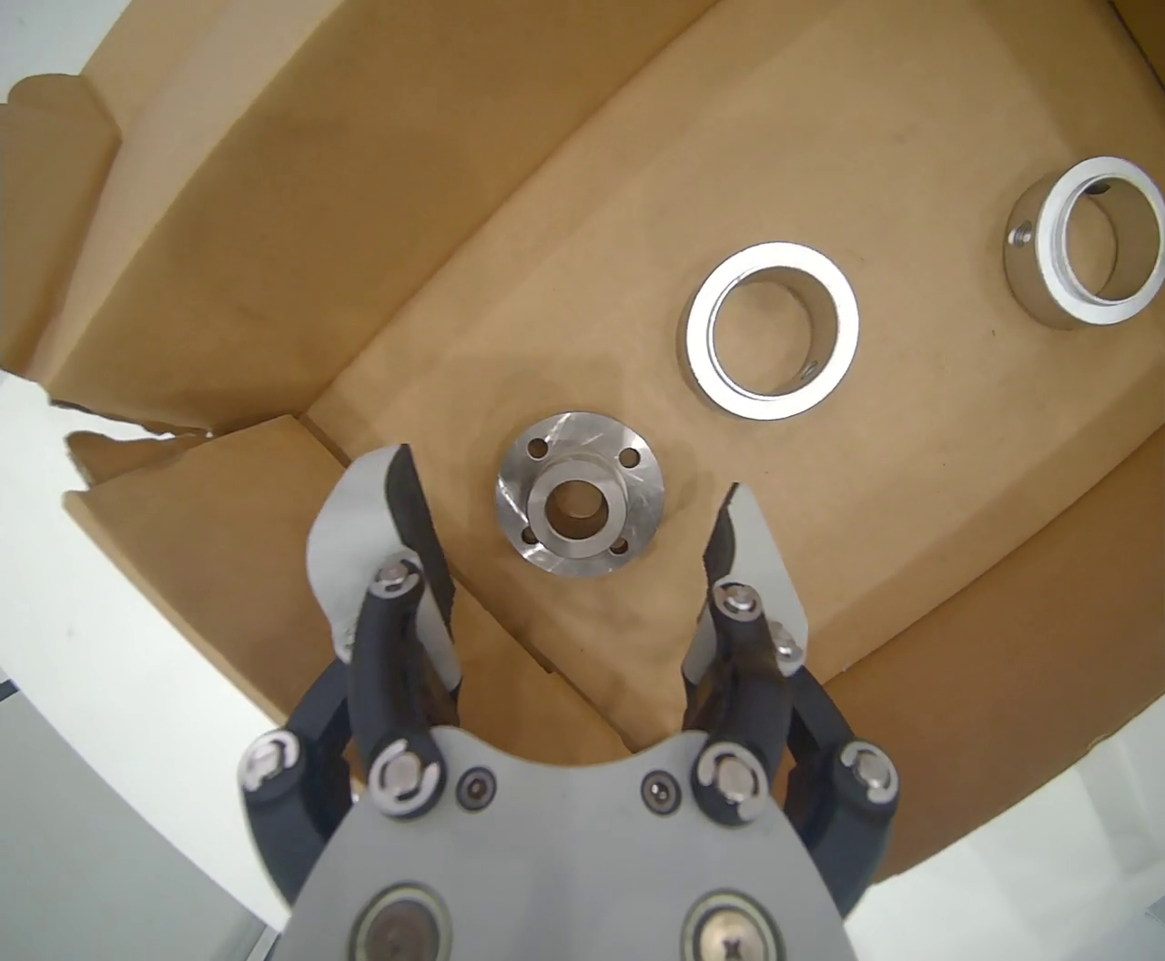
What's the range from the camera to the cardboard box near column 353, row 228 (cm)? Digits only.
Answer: 10.9
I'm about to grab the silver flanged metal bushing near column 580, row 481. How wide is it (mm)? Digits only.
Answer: 54
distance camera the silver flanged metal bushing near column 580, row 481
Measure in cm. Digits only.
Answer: 14.8
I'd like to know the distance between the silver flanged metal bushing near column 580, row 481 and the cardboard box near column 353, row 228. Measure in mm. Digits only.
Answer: 96
